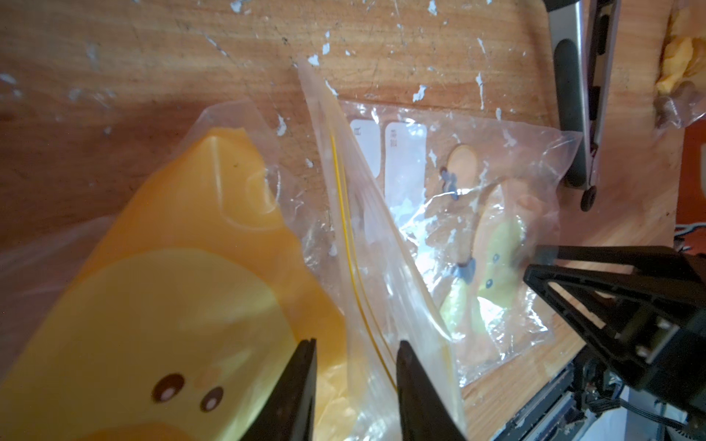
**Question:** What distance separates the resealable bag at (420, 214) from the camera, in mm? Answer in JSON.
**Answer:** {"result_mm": 147}

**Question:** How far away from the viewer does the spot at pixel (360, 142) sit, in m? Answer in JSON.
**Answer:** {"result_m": 0.123}

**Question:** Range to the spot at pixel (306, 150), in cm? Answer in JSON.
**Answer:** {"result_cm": 11.1}

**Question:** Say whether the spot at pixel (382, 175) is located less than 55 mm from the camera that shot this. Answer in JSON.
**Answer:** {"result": false}

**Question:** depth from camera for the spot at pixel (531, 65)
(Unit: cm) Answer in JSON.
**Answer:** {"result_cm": 18.3}

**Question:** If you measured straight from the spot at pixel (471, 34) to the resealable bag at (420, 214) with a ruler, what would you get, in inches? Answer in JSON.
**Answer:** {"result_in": 4.3}

